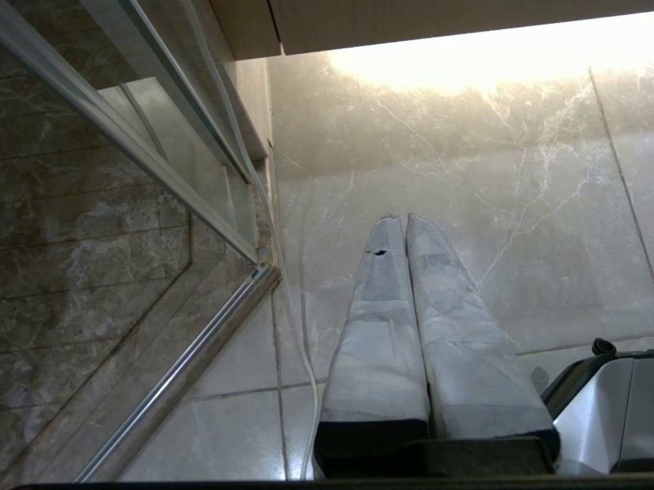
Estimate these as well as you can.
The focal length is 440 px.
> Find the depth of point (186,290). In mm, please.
657 mm
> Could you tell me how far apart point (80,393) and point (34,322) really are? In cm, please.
12.7 cm
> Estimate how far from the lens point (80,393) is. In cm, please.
62.7 cm
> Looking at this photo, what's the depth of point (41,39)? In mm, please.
246 mm
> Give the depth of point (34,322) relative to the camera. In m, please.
0.662 m
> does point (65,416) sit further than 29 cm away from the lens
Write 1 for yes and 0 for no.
1
